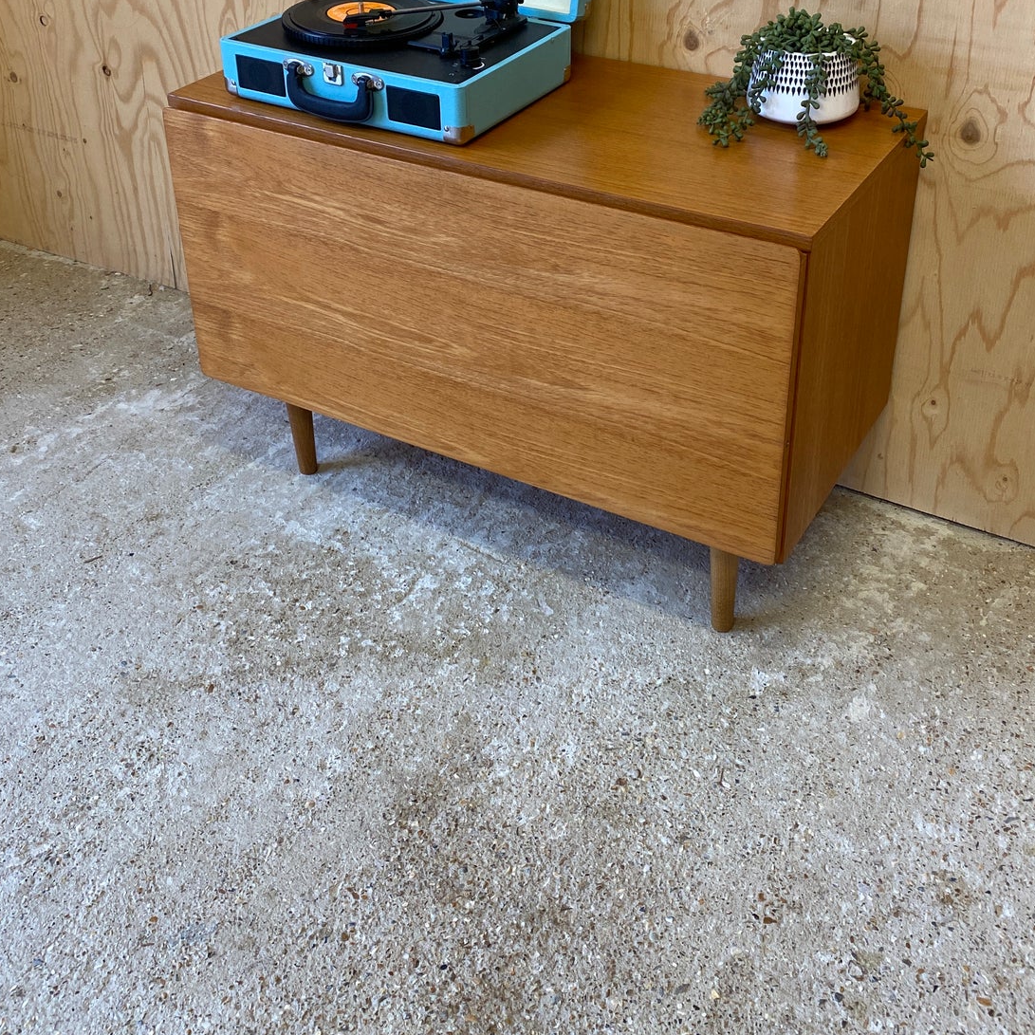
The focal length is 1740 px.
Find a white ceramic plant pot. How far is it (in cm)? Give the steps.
Location: (798, 86)
Endpoints: (749, 101), (858, 83)
Size in the image = sqrt((858 - 749)^2 + (101 - 83)^2) = 110 px
True size: about 14.0 cm
Distance from the camera = focal length * true size / size in the image = 1740 * 14.0 / 110 = 221.5 cm
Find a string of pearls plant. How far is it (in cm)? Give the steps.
Location: (808, 79)
Endpoints: (713, 83), (887, 83)
Size in the image = 887 - 713 = 174 px
True size: about 22.3 cm
Distance from the camera = focal length * true size / size in the image = 1740 * 22.3 / 174 = 223.0 cm
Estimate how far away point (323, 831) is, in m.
2.109
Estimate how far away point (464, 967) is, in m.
1.952
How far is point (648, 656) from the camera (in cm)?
234.0
